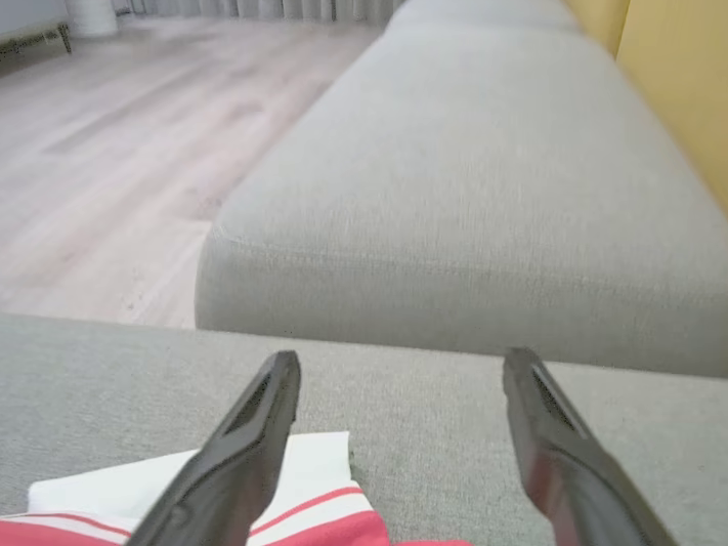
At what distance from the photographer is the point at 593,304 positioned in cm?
43.0

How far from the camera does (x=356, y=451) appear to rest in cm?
23.7

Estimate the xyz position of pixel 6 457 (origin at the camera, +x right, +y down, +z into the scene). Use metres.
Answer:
(-0.170, 0.088, 0.239)

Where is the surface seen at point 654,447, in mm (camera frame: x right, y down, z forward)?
(147, 88, 239)

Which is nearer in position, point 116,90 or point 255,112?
point 255,112

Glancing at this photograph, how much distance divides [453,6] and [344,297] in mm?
1345

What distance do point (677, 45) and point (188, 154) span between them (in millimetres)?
1249

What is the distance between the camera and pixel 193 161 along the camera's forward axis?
4.943 ft

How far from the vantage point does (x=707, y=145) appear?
0.657 m

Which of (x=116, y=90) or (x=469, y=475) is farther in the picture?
(x=116, y=90)

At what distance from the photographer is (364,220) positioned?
0.490 meters

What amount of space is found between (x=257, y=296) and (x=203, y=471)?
1.395 feet

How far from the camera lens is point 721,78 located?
65.3cm

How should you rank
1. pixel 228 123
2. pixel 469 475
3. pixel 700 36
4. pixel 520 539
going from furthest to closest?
1. pixel 228 123
2. pixel 700 36
3. pixel 469 475
4. pixel 520 539

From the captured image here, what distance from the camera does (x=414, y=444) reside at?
24.0cm

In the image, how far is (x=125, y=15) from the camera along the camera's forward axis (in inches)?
136.18

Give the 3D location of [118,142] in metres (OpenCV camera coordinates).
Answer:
(-0.751, -0.394, 1.636)

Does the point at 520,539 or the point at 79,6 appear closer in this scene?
the point at 520,539

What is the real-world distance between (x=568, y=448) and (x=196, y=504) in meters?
0.058

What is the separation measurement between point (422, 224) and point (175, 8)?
361.0 centimetres

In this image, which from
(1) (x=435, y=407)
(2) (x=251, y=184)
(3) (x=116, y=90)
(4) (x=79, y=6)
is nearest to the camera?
(1) (x=435, y=407)

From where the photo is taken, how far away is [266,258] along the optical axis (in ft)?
1.605

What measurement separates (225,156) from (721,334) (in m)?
1.370
